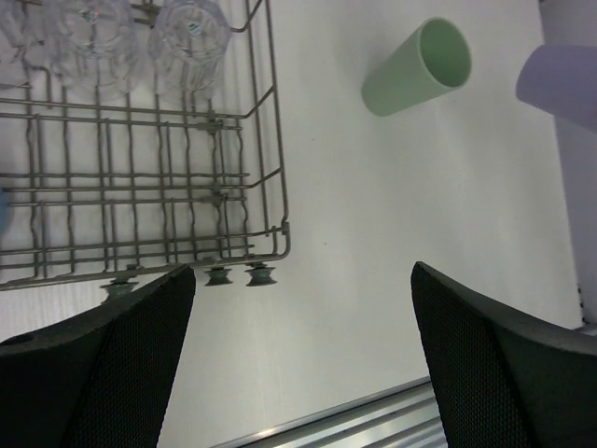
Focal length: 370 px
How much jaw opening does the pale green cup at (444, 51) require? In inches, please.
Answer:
3.0 inches
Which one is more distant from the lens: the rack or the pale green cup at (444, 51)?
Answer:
the pale green cup
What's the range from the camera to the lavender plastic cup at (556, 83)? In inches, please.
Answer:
14.7 inches
